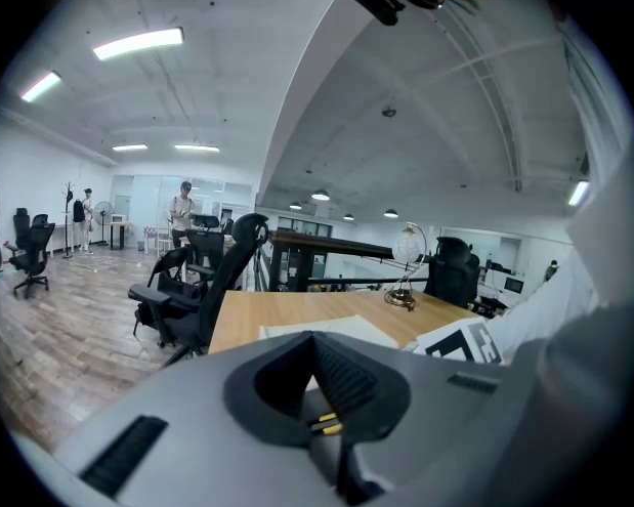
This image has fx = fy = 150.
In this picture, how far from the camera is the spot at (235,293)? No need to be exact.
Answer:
0.5m from the camera.
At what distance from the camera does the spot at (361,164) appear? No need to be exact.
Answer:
It's about 4.1m away.
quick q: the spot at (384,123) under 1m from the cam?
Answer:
No.
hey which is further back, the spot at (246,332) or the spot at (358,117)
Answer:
The farther one is the spot at (358,117).
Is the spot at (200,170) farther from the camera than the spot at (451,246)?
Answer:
Yes.
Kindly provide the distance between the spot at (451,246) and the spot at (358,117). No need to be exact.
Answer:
The distance is about 2.9m.
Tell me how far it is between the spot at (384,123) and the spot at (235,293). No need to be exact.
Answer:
Close to 3.5m.
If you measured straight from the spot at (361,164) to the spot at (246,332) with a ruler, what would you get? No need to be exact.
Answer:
approx 4.9m
